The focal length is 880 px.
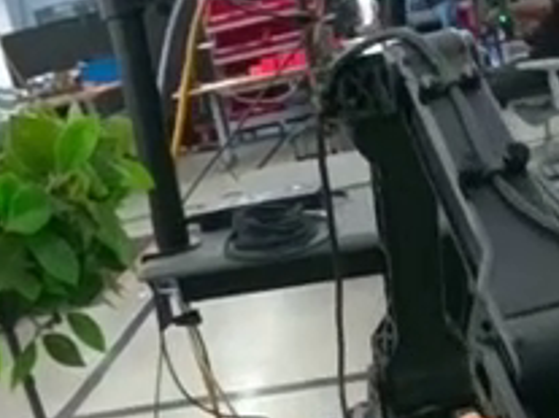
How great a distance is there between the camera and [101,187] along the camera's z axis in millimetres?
554

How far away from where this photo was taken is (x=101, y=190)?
0.55m

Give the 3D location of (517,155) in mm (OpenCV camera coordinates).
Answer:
(119, -26, 448)

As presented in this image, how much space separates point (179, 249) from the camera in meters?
1.25

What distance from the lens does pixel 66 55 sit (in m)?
4.91

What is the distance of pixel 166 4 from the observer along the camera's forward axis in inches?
46.87

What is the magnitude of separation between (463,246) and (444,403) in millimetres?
288

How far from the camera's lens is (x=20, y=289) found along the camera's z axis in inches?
20.04

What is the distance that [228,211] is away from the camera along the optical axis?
51.68 inches

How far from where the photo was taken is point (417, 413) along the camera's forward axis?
27.23 inches

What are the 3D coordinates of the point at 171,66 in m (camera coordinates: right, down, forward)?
(-0.148, -0.191, 1.220)

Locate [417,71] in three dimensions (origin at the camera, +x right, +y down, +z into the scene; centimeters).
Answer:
(7.7, -7.5, 50.2)

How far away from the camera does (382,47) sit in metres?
0.54
